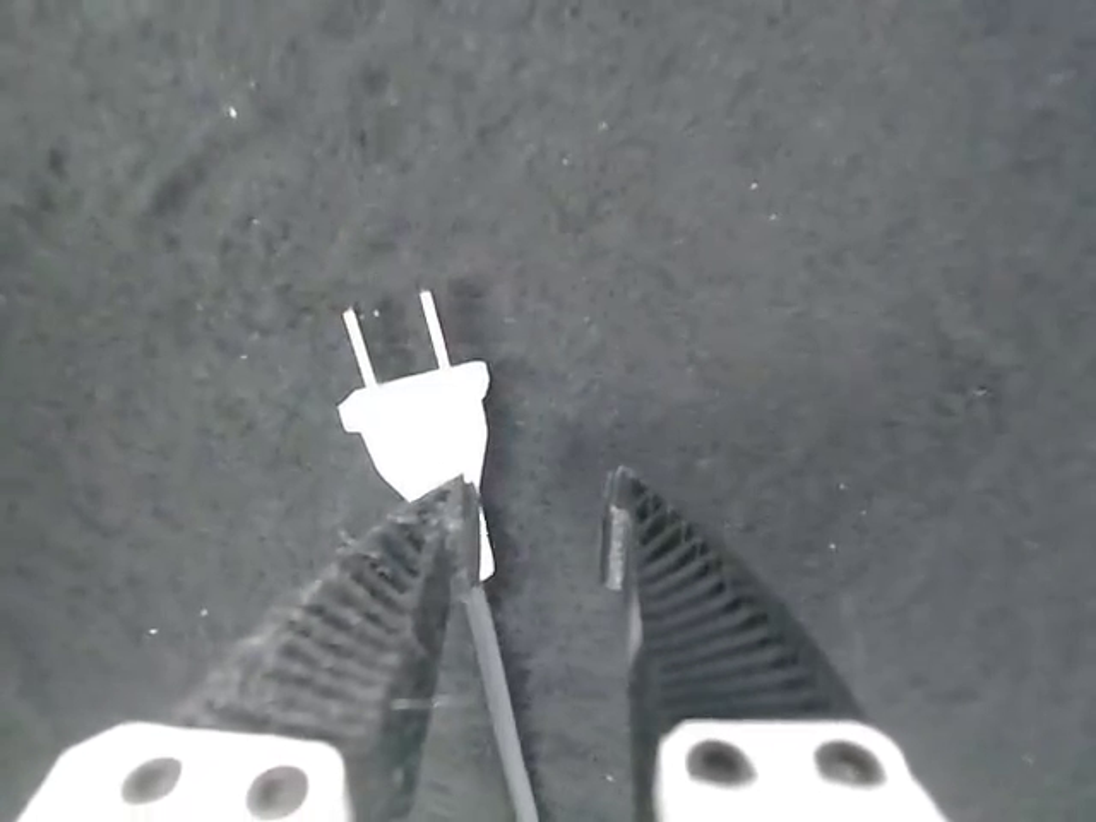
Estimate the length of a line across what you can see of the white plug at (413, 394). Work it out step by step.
Physical size ≈ 2.3 cm
Endpoints: (352, 393), (484, 397)
Apparent size = sqrt((484 - 352)^2 + (397 - 393)^2) = 132 px
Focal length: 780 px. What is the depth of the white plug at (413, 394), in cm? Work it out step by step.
Depth = focal length * physical size / apparent size = 780 * 2.3 / 132 = 13.6 cm
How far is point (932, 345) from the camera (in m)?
0.14
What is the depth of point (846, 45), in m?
0.12
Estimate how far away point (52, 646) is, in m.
0.15
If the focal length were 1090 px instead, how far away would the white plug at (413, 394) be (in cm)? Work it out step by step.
Depth = focal length * physical size / apparent size = 1090 * 2.3 / 132 = 19.0 cm
